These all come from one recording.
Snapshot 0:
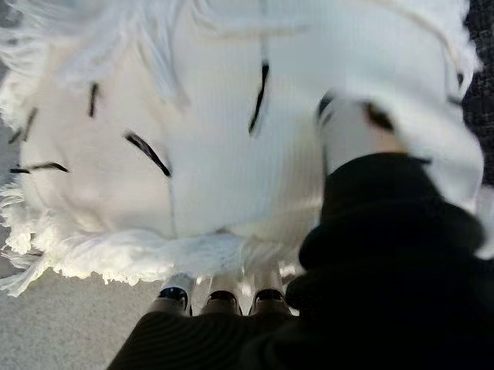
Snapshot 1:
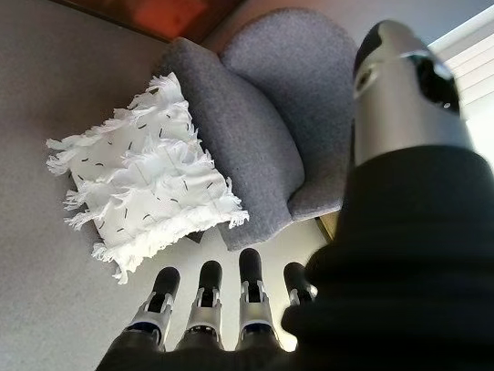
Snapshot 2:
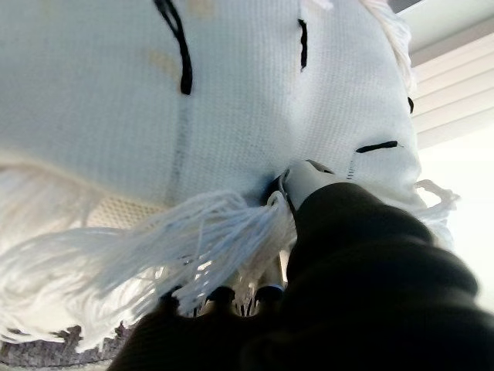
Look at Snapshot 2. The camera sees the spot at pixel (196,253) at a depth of 9.2 cm.
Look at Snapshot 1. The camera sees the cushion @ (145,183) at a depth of 65.5 cm.
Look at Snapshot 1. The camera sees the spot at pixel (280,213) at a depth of 83.0 cm.
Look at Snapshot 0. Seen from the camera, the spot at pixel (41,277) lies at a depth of 27.6 cm.
